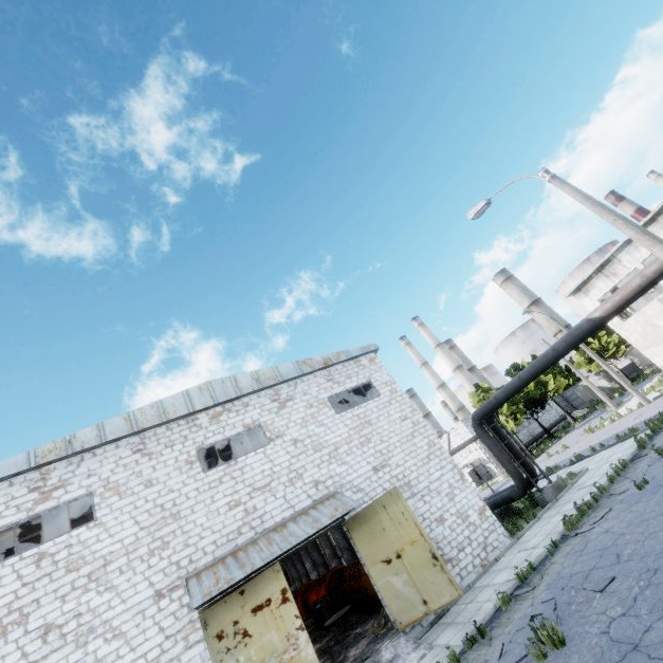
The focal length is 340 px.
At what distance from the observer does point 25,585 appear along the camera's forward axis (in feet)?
33.3

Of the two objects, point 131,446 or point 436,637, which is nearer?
point 436,637

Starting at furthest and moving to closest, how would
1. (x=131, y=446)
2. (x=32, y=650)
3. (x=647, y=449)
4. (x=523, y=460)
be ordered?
(x=523, y=460) → (x=647, y=449) → (x=131, y=446) → (x=32, y=650)

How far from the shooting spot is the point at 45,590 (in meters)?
10.2

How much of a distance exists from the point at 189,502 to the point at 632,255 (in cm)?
3424

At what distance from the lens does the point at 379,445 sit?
1611 cm

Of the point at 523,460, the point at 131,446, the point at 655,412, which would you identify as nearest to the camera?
the point at 131,446

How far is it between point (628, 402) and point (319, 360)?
31.5 m

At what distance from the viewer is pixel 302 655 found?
976cm

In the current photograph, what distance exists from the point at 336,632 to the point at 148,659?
10246 mm

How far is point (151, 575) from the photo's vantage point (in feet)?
36.1

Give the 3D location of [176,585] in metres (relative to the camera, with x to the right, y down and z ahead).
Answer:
(-5.06, 8.31, 10.99)

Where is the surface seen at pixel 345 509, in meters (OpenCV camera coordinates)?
(0.52, 6.63, 12.47)

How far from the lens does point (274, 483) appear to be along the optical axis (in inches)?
543

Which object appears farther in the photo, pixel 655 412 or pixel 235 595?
pixel 655 412

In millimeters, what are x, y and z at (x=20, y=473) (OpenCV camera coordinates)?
(-10780, 4965, 11791)

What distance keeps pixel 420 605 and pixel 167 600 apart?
329 inches

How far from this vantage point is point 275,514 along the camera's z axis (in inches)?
515

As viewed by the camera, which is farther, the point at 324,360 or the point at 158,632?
the point at 324,360

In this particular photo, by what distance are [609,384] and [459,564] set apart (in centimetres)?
4667

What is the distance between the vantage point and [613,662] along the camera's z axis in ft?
18.0

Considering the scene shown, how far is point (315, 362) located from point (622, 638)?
46.0 ft

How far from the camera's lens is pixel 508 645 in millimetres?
7773
